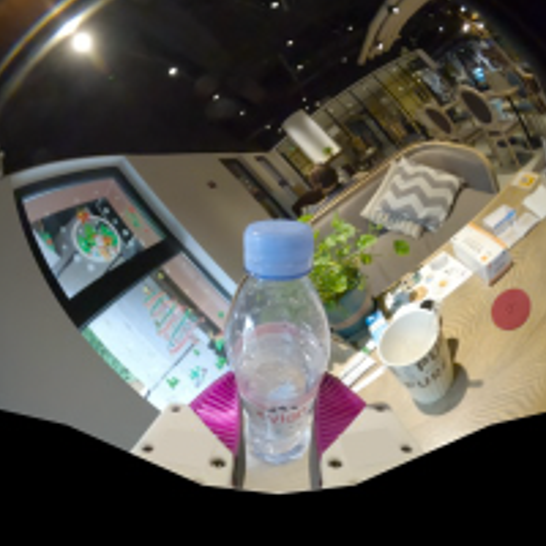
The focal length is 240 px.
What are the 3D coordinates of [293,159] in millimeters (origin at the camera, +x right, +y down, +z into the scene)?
(504, -2891, 5590)

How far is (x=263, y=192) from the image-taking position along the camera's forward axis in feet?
13.861

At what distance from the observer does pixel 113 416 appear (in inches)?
23.22

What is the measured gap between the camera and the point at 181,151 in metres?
2.560

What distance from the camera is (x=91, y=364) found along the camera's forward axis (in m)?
0.655

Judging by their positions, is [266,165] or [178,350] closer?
[178,350]

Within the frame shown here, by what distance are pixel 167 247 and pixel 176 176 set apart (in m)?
0.939

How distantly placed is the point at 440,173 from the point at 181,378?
1.844 metres

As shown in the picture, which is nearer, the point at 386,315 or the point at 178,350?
the point at 386,315

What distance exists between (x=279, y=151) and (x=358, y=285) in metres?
5.998

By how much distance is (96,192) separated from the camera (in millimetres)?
1294

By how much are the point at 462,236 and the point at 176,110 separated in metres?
3.088

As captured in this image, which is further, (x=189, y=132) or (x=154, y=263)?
(x=189, y=132)

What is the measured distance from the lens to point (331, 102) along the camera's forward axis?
4.587 metres

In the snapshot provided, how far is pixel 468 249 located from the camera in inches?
14.13

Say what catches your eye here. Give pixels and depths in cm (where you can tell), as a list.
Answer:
- table [520, 369]
- water bottle [279, 342]
- cup [416, 350]: 26.9 cm

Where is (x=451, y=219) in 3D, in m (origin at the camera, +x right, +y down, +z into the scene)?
(0.876, -0.268, 0.903)

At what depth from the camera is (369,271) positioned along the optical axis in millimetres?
1158
